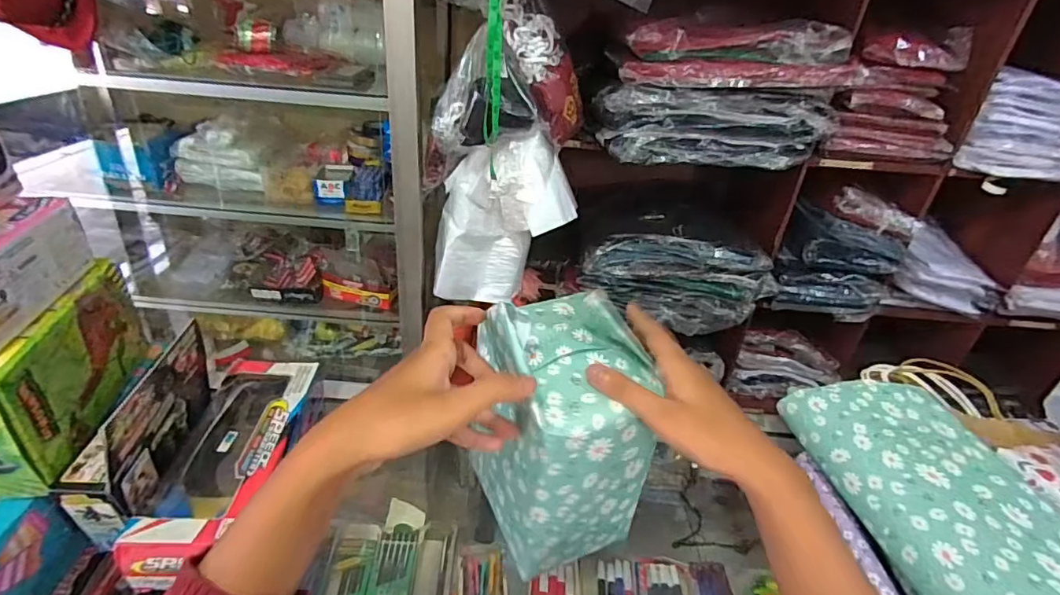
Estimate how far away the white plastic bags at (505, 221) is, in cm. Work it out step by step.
Endpoints: (506, 132), (506, 301)
Actual span ≈ 30.7 cm
Apparent span = 301 - 132 = 169 px
Focal length ≈ 510 px
Distance from the camera = focal length · actual span / apparent span = 510 · 30.7 / 169 = 92.6 cm
